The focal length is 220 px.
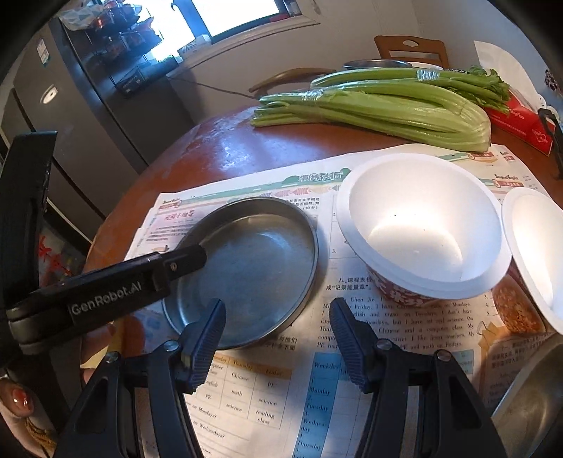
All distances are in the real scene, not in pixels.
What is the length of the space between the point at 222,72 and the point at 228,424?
1.399m

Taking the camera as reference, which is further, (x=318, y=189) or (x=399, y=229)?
(x=318, y=189)

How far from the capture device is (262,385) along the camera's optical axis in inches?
4.60

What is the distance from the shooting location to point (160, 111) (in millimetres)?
835

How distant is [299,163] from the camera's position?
24.3cm

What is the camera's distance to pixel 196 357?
0.071 meters

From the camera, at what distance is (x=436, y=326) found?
100 mm

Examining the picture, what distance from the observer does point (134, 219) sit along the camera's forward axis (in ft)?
1.075

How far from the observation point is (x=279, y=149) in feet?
0.929

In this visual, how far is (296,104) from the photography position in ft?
0.959

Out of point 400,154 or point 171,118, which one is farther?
point 171,118

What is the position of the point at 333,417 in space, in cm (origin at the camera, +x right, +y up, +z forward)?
(3.1, -9.7, 9.2)

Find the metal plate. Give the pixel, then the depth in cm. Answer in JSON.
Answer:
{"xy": [260, 254], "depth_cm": 17.8}

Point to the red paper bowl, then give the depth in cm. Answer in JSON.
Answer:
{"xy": [422, 225], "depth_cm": 14.2}

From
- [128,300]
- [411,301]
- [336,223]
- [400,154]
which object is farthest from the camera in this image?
[336,223]

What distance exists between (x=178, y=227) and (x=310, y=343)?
0.211m

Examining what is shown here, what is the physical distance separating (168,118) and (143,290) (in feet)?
3.974

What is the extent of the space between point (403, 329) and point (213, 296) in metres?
0.142

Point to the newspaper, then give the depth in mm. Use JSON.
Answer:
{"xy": [326, 384], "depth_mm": 105}

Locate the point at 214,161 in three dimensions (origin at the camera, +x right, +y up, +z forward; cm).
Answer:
(-10.9, 14.3, 33.5)
